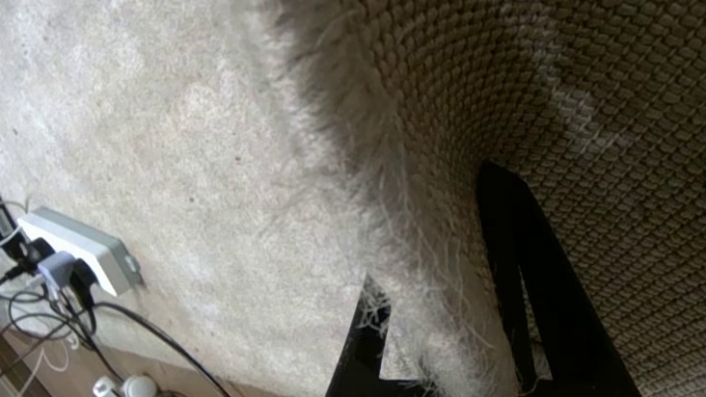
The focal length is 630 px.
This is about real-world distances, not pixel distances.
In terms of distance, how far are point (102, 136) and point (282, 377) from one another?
258 mm

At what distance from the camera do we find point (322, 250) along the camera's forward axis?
1.298 ft

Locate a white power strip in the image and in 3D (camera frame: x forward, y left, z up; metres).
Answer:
(77, 250), at (0.672, 0.284, -0.055)

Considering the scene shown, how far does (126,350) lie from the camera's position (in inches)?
35.88

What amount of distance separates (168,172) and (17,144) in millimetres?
318

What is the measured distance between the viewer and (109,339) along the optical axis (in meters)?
0.948

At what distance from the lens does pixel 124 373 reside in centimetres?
101.6

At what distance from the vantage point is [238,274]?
504 mm

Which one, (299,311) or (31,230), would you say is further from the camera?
(31,230)

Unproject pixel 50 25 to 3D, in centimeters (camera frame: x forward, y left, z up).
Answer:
(48.3, 22.1, 12.7)

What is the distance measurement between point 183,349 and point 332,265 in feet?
1.269

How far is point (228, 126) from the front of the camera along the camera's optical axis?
39.2cm

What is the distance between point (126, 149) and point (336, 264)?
223mm

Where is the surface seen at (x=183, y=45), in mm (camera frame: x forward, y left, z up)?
(374, 97, 88)

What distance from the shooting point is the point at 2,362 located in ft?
5.798

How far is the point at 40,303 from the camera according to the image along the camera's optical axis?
105.2 centimetres

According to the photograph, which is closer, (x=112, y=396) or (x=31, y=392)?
(x=112, y=396)

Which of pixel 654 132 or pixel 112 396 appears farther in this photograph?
pixel 112 396
